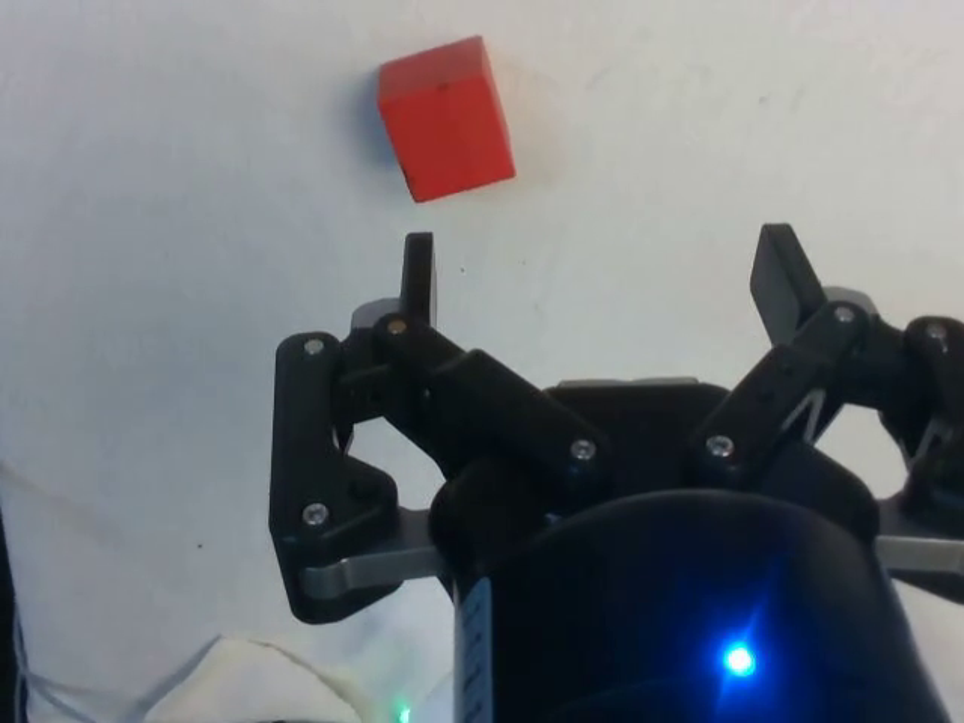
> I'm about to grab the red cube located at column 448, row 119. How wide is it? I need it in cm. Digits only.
5.1
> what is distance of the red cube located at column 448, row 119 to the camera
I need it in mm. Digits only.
394
